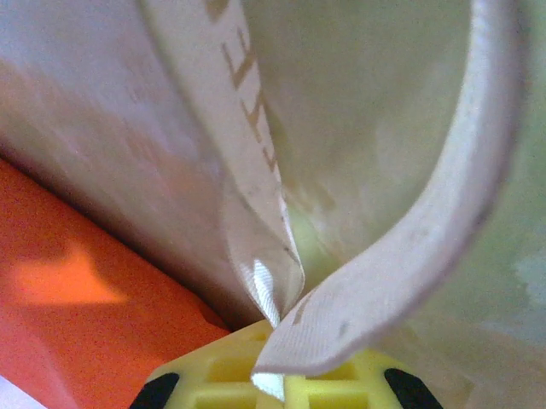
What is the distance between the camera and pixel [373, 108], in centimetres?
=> I'd say 4.4 centimetres.
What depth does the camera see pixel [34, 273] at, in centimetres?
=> The camera is 11.6 centimetres from pixel [34, 273].
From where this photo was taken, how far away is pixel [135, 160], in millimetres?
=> Approximately 92 millimetres.
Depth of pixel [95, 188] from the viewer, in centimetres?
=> Pixel [95, 188] sits about 12.5 centimetres away.
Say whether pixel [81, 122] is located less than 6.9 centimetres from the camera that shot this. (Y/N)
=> N
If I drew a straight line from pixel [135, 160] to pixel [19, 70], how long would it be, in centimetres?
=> I get 4.2 centimetres.
